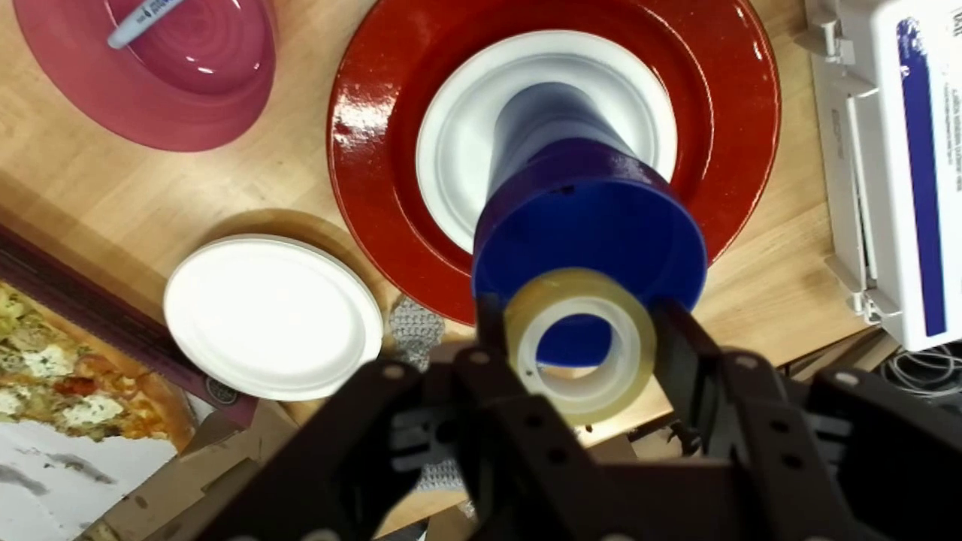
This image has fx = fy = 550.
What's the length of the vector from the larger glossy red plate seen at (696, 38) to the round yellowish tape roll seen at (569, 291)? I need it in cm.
20.1 cm
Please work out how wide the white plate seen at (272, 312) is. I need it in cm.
15.2 cm
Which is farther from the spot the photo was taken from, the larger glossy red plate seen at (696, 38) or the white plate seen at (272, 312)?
the white plate
